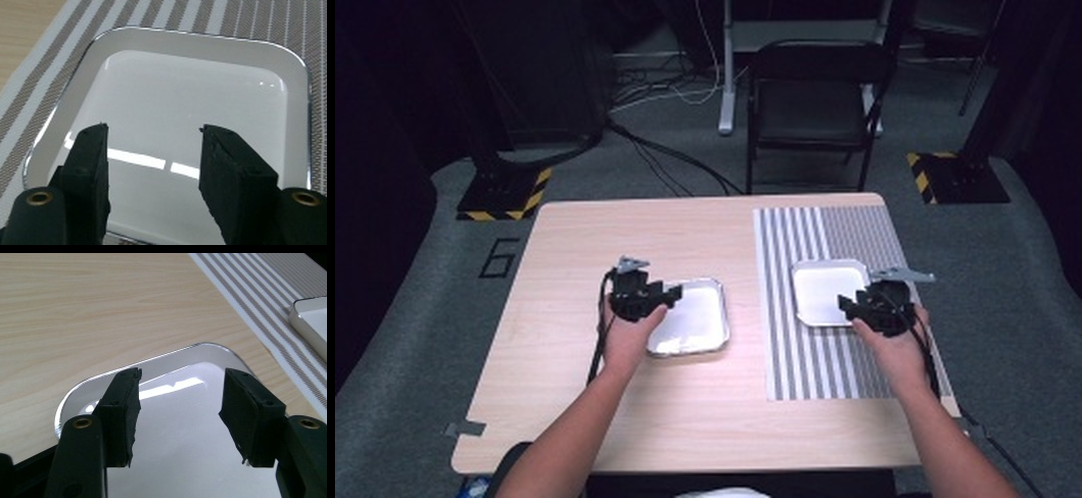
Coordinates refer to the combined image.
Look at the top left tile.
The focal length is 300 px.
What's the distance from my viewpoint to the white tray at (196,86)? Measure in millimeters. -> 220 millimeters
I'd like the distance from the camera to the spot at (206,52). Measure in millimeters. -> 239 millimeters
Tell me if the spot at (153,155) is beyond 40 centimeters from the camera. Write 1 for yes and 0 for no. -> 0
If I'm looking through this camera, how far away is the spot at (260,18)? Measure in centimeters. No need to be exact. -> 26 centimeters
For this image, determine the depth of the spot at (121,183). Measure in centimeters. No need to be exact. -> 18 centimeters
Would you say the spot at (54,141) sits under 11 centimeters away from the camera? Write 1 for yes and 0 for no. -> 0
